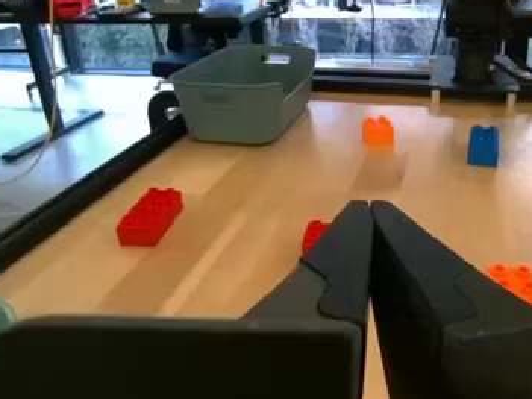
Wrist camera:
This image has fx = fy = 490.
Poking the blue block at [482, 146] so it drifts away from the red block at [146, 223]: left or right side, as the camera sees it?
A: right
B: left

B

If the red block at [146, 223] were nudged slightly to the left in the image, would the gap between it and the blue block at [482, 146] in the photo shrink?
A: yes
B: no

B

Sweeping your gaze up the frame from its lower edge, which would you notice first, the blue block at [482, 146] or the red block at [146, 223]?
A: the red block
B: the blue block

A

